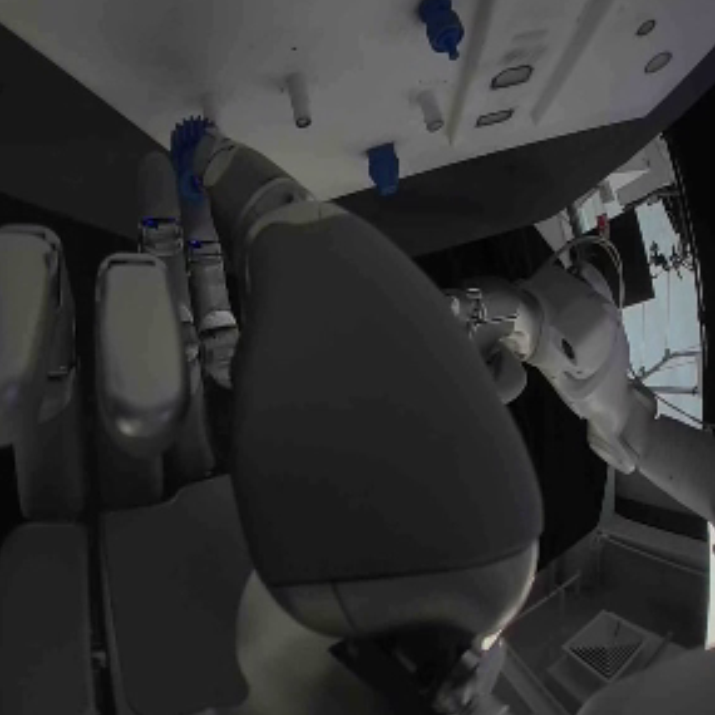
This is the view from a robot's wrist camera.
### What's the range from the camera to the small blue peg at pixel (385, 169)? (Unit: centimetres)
About 20cm

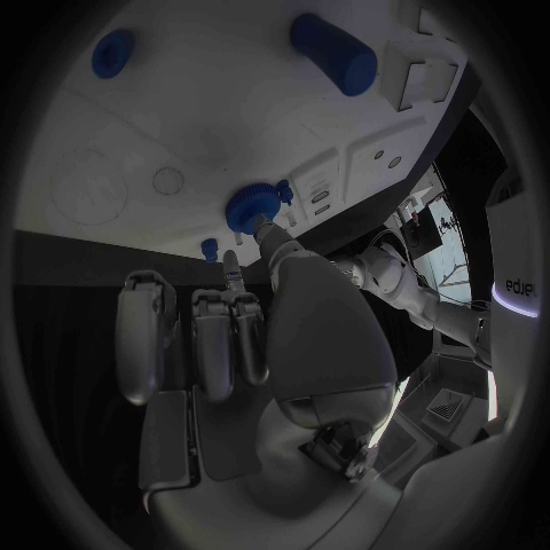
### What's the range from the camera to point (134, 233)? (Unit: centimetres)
About 11cm

